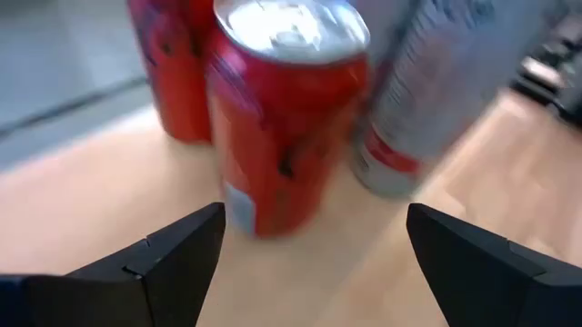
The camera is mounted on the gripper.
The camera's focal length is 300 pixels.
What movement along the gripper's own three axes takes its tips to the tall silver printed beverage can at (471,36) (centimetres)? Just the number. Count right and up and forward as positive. [6.5, 6.5, 3.8]
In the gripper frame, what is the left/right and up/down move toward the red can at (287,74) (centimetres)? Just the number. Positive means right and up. [-1.2, 5.1]
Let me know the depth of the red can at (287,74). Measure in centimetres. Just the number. 9.4
